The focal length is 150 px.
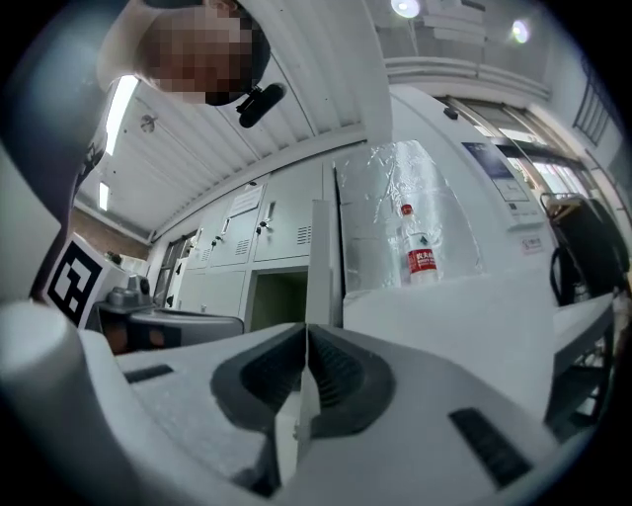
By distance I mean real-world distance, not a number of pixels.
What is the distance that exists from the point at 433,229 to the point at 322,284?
18.02 inches

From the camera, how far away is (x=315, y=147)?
1310 millimetres

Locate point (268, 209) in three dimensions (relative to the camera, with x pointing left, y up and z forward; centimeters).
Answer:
(16.9, 17.7, 59.5)

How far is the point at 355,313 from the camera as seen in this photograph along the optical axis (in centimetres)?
26.1

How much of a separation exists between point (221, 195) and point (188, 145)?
810 millimetres

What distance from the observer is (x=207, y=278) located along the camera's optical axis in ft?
1.98

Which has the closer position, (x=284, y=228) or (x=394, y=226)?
(x=394, y=226)

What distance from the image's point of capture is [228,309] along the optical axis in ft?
1.56

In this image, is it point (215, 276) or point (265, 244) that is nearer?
point (265, 244)

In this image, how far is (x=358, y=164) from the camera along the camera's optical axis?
59.7 centimetres

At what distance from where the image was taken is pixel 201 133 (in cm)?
121.1

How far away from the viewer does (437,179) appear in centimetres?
41.8

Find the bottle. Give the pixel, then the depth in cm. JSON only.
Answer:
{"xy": [420, 251], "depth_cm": 29.3}

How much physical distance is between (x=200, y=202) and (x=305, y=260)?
2.47 m

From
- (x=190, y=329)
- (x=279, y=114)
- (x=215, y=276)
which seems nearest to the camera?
(x=190, y=329)

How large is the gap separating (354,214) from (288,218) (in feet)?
0.76

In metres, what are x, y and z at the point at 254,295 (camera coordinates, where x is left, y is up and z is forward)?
(0.187, -0.152, 0.484)

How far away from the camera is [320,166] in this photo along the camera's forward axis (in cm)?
57.2
